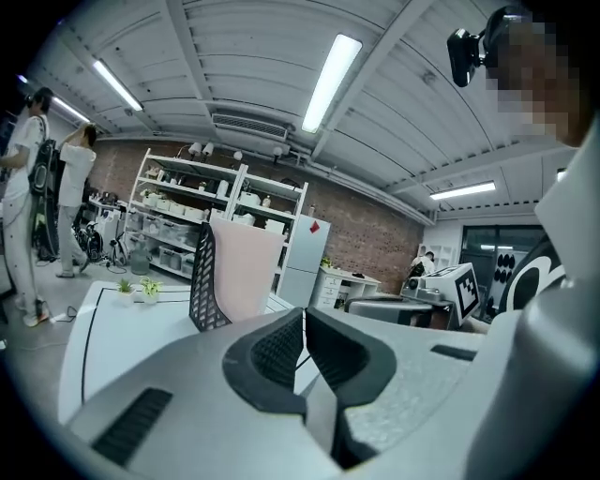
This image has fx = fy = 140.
<question>For this image, determine the depth of the point at <243, 277>.</question>
<answer>approx. 0.31 m</answer>
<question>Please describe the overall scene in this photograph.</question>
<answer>The photograph shows an indoor workspace with a brick wall, a white ceiling and long overhead lights, seen through a wide-angle lens. A gripper with dark, textured jaws is in the foreground, near a white table holding a black perforated holder, a pale pink flat item and small green plants. Several people are present, and white shelves filled with assorted items stand in the background.</answer>
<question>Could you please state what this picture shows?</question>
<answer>The picture shows a wide-angle view from a gripper over a white table in a workshop-like room with people, shelves and equipment.</answer>
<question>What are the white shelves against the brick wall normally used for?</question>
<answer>Storing items</answer>
